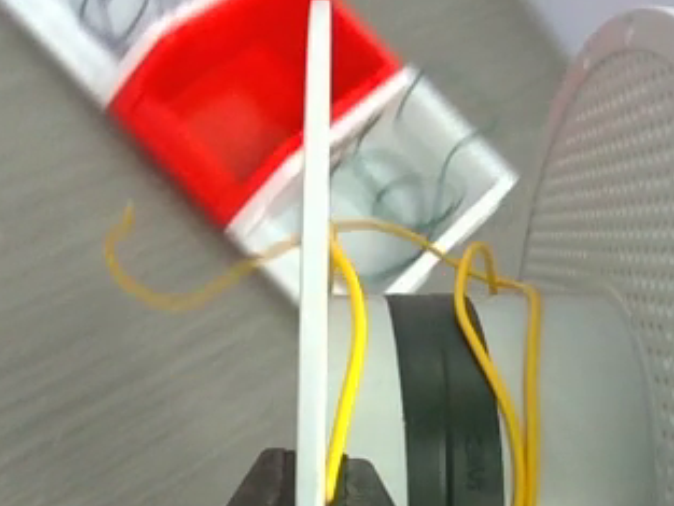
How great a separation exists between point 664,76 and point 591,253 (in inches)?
1.80

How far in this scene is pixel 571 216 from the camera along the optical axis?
8.46 inches

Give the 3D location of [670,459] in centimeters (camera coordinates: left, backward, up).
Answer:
(-5.7, -15.7, -3.5)

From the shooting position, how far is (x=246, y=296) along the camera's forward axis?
67.6 cm

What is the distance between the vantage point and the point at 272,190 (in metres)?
0.648

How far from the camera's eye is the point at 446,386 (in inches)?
7.07

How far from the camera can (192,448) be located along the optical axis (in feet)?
2.003

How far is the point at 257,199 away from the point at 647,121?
48.9 centimetres

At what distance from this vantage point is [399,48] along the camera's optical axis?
2.753 ft

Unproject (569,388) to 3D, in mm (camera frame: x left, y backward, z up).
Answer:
(-44, -177, -26)

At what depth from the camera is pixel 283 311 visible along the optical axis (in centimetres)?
68.1

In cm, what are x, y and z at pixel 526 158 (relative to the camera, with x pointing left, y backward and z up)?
(-16.7, -83.7, 8.2)

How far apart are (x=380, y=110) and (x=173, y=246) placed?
0.182 meters

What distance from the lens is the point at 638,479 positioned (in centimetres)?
16.5

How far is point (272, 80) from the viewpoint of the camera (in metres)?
0.769

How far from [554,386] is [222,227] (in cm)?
50.1

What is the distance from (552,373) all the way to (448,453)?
0.086ft

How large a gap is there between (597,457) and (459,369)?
3.1cm

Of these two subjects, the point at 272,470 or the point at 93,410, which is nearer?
the point at 272,470
